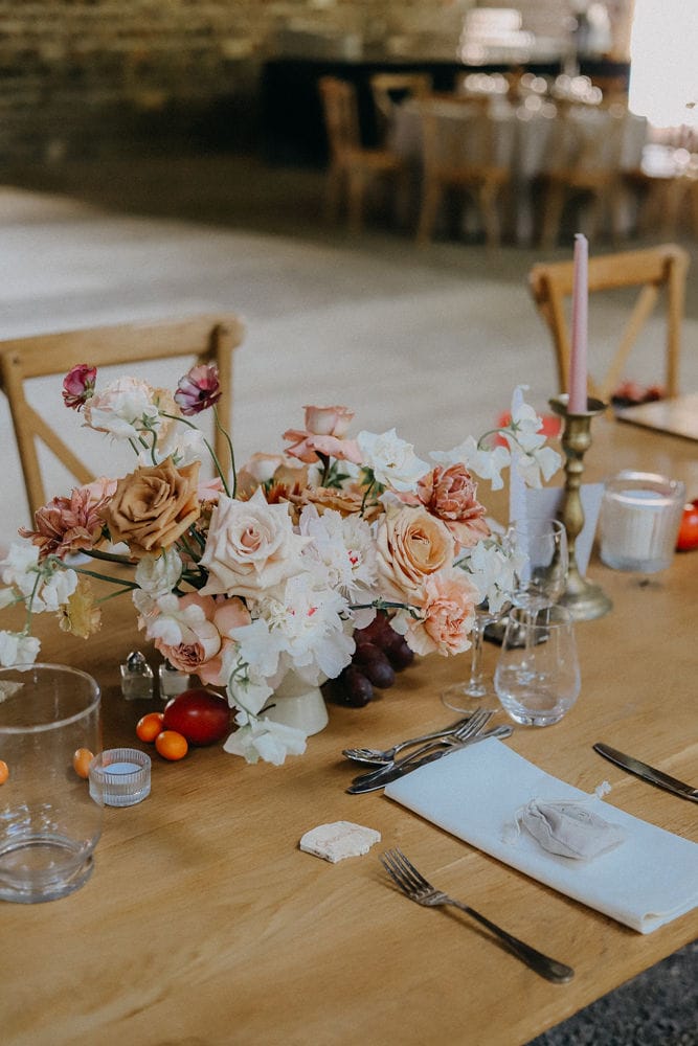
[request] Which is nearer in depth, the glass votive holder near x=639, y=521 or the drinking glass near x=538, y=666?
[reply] The drinking glass
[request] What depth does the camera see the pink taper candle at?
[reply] About 1.87 metres
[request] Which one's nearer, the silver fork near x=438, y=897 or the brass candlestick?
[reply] The silver fork
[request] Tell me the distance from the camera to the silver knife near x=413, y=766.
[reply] About 1.68 metres
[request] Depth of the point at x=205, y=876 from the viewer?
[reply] About 1.54 metres
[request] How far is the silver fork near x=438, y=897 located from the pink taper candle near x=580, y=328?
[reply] About 0.62 metres
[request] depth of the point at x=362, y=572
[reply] About 1.64 metres
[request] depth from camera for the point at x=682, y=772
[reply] About 1.68 metres
